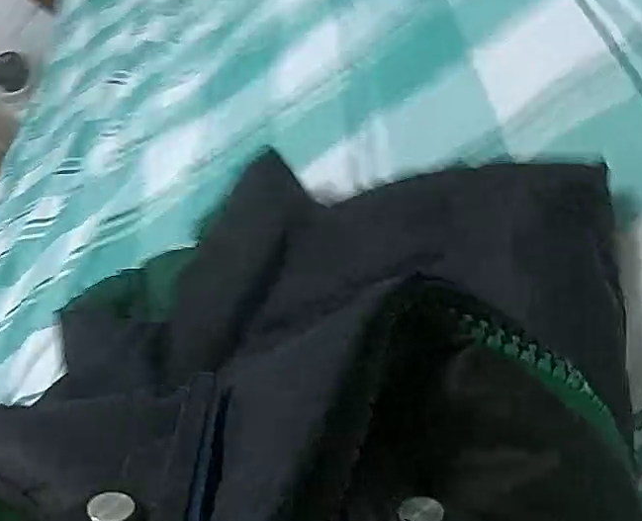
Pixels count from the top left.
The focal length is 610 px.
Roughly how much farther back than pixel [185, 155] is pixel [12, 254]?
10.3 inches.
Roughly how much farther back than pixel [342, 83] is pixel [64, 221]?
11.2 inches.
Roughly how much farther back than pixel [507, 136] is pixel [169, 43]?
21.9 inches.
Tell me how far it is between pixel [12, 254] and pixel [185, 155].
17.0 inches.
